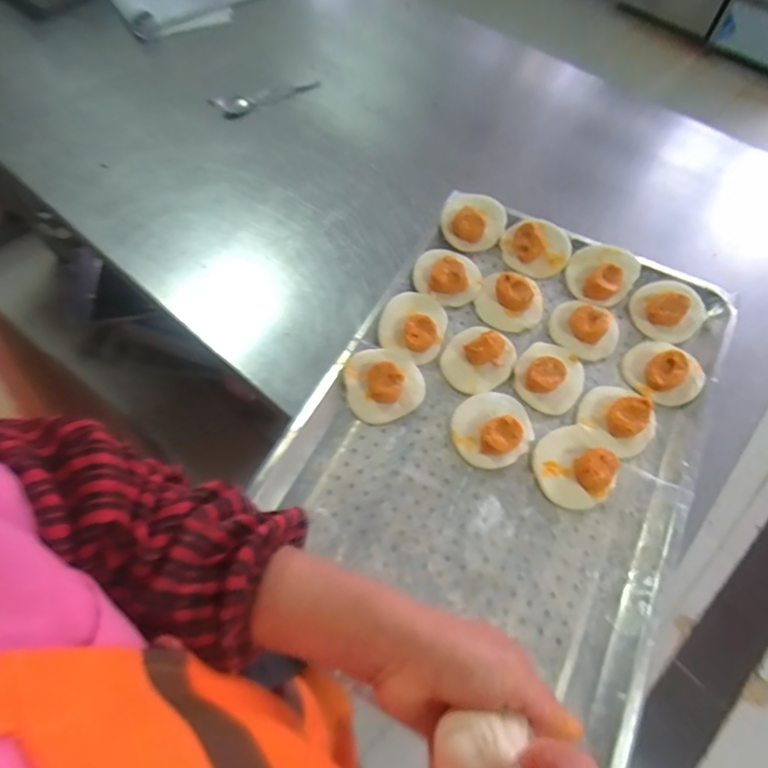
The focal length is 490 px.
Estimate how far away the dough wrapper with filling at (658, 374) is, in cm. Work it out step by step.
Edges: (622, 375), (705, 375)
True span ≈ 9.2 cm
Span in the image = 705 - 622 = 83 px
Distance = focal length * true span / span in the image = 490 * 9.2 / 83 = 54.3 cm
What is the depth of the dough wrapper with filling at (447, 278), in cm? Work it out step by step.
Edges: (411, 278), (482, 278)
True span ≈ 8.7 cm
Span in the image = 482 - 411 = 71 px
Distance = focal length * true span / span in the image = 490 * 8.7 / 71 = 60.0 cm
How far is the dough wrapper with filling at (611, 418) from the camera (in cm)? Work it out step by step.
Edges: (586, 392), (648, 444)
True span ≈ 8.5 cm
Span in the image = sqrt((648 - 586)^2 + (444 - 392)^2) = 81 px
Distance = focal length * true span / span in the image = 490 * 8.5 / 81 = 51.4 cm
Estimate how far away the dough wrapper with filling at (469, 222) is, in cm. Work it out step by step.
Edges: (439, 222), (506, 222)
True span ≈ 8.9 cm
Span in the image = 506 - 439 = 67 px
Distance = focal length * true span / span in the image = 490 * 8.9 / 67 = 65.1 cm
